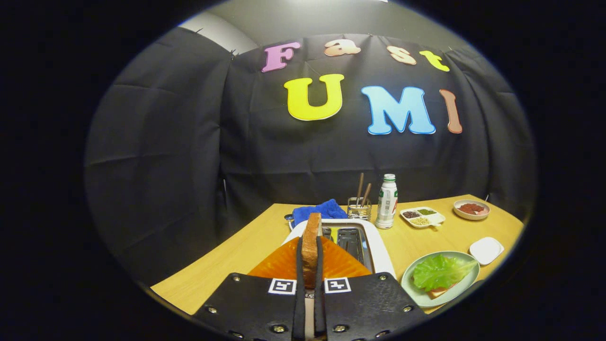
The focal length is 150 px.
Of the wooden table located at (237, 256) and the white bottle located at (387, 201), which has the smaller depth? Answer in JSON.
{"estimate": "wooden table"}

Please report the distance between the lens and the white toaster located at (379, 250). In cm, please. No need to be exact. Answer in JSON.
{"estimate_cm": 14}

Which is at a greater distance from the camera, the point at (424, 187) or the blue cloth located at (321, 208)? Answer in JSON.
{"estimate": "point at (424, 187)"}

